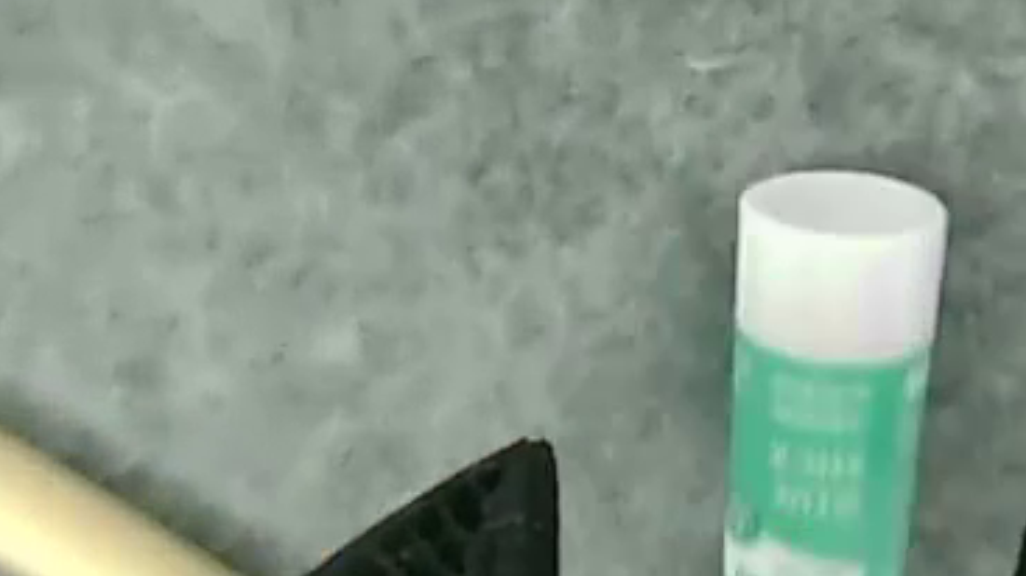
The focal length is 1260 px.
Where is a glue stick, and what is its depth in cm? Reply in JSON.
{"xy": [842, 250], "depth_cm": 11.9}
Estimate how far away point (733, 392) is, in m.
0.132
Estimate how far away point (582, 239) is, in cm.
13.7
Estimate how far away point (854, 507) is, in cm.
12.9
